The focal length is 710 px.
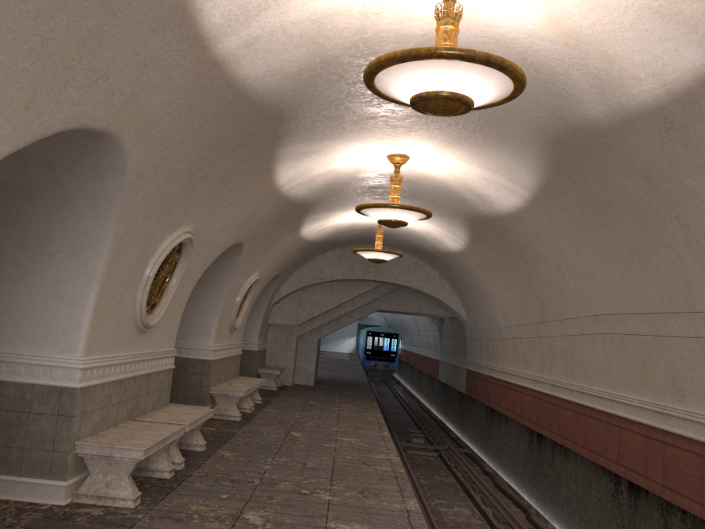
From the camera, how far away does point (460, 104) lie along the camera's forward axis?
4295 mm

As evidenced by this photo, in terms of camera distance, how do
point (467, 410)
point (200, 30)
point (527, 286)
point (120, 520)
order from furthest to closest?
point (467, 410) > point (527, 286) > point (120, 520) > point (200, 30)

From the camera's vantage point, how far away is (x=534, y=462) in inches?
489

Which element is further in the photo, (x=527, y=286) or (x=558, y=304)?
(x=527, y=286)

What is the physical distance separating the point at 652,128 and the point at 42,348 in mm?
5340

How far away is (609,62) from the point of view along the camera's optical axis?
5.09m

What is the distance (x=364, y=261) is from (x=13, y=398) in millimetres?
13204

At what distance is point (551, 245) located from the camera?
952 centimetres

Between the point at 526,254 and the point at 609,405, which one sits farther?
the point at 526,254

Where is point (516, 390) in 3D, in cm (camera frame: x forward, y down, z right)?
(1368, 242, 315)

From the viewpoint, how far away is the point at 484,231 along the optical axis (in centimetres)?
1178

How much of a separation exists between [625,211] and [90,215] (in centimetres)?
499

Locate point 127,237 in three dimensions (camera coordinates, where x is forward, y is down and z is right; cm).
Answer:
(624, -24, -201)

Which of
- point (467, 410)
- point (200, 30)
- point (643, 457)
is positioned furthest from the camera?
point (467, 410)

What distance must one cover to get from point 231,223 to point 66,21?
19.4 feet

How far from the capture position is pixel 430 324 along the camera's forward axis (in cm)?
2727

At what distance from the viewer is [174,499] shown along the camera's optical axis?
255 inches

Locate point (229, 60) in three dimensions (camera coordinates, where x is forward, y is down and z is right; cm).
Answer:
(506, -148, -89)

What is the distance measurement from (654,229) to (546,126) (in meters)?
1.39

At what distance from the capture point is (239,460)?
28.2ft

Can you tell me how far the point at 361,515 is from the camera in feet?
21.5

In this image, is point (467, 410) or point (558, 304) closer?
point (558, 304)

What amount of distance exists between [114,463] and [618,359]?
19.2ft
